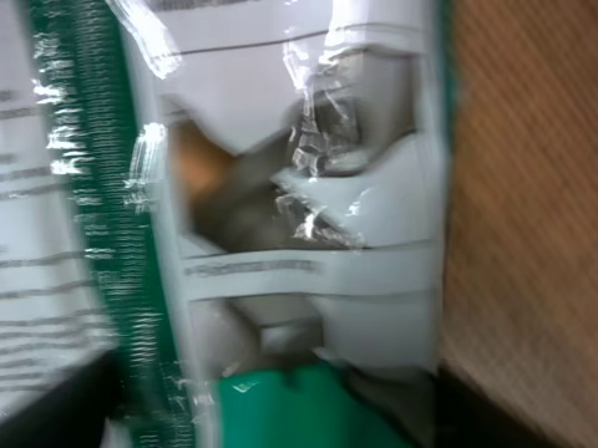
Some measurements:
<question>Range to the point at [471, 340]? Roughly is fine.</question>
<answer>about 99 mm</answer>
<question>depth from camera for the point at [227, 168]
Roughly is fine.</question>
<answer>about 80 mm</answer>
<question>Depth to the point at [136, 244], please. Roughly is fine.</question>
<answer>about 82 mm</answer>
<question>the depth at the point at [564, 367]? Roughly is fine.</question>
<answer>about 101 mm</answer>
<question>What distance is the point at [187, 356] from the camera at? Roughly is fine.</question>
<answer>about 84 mm</answer>
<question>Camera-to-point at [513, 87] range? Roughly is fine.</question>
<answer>about 89 mm</answer>
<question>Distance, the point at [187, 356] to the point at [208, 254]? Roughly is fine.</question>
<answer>about 23 mm</answer>
